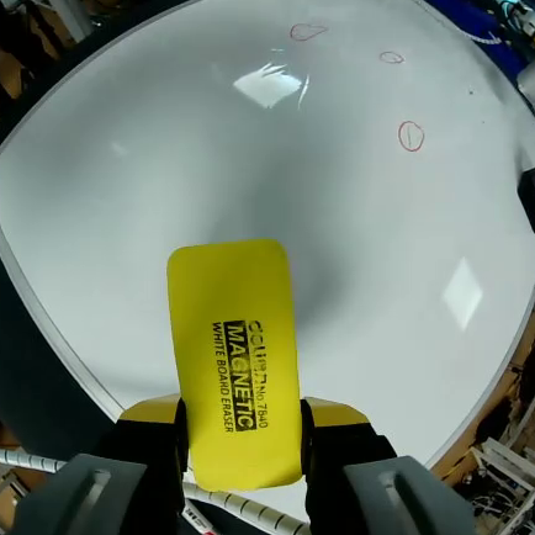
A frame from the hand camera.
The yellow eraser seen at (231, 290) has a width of 45 millimeters.
